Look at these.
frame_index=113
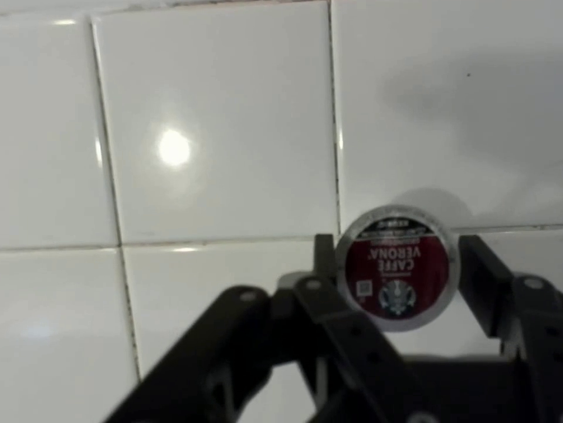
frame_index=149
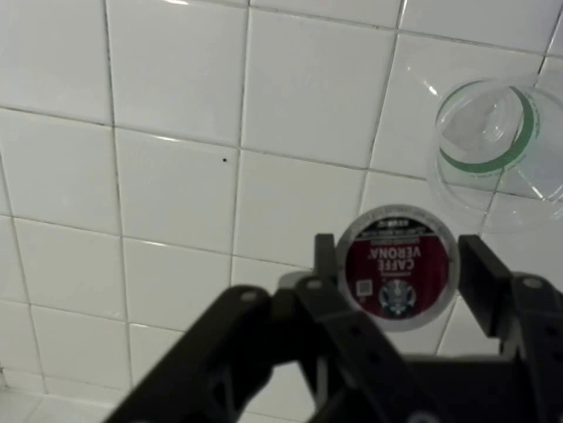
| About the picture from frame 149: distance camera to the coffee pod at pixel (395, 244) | 16.7 cm. |
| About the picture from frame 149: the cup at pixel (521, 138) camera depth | 30.0 cm. |
